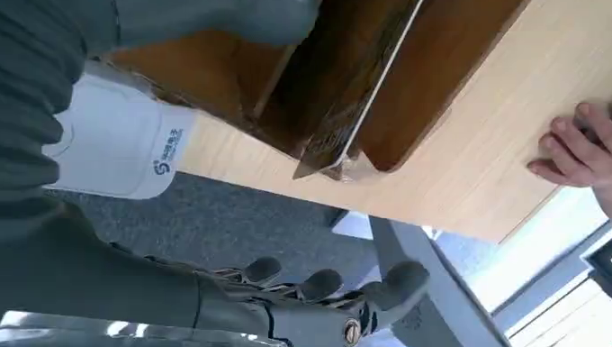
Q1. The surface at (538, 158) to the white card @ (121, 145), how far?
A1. 17.6 in

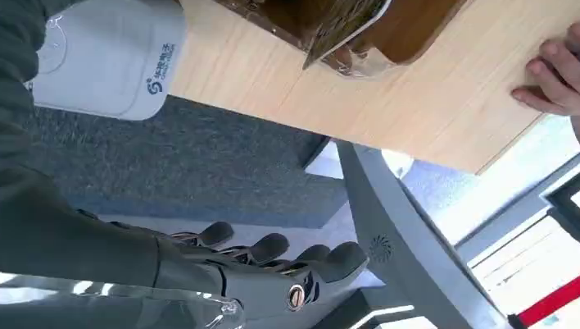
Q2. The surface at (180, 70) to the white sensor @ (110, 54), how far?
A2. 2.4 in

